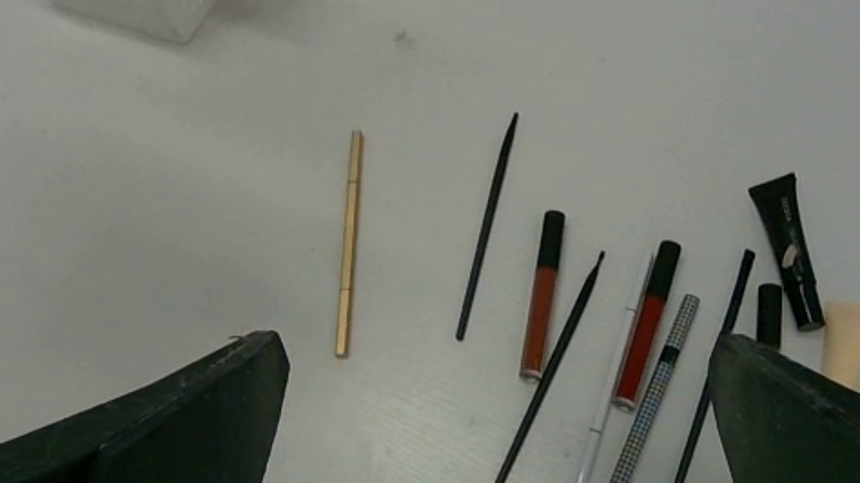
- If paper is unrolled rightward across the image from beyond both, which of the black tube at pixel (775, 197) or the thin black pencil at pixel (508, 140) vanishes under it first?
- the thin black pencil
- If the gripper moved sideways into the white pencil at pixel (637, 285), which side of the gripper, left or right, would trail behind the contact, as the camera sees it?
- left
- If the black tube were pushed directly toward the centre of the photo, which way would it move in the image, left or right?
- left
- Rotate this image 180 degrees: would the white pencil at pixel (637, 285) then appear lower than the black tube?
- no
